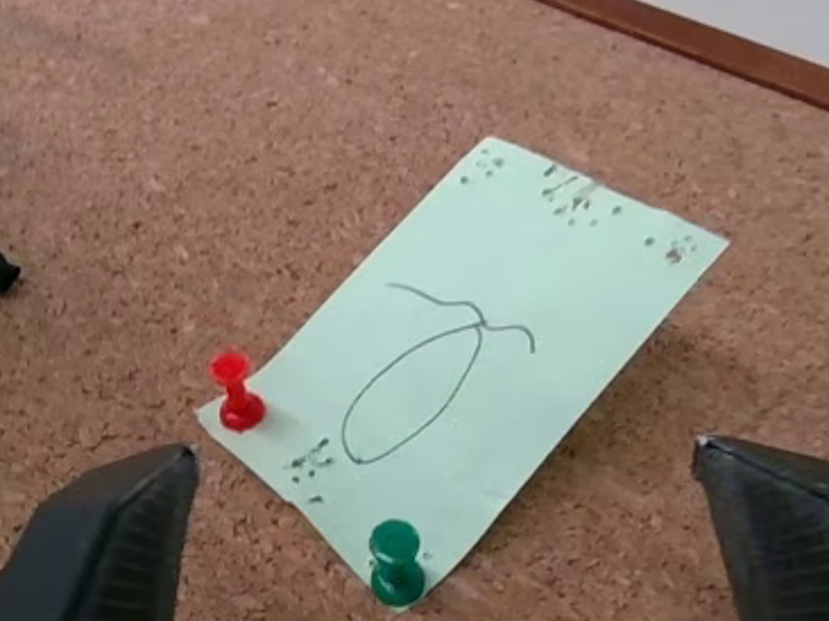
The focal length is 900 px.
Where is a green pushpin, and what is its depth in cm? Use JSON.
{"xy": [399, 581], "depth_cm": 12.2}
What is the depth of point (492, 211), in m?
0.155
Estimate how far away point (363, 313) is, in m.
0.156
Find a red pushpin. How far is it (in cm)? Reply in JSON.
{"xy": [243, 411], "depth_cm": 14.7}
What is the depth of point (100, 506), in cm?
8.2
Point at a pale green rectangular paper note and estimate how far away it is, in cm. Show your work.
Location: (440, 377)
Opposite edges: (304, 513), (610, 191)
Span in pixels = √((610 − 304)² + (513 − 191)²) = 444 px
True span ≈ 7.3 cm
Depth = focal length × true span / span in pixels = 900 × 7.3 / 444 = 14.8 cm
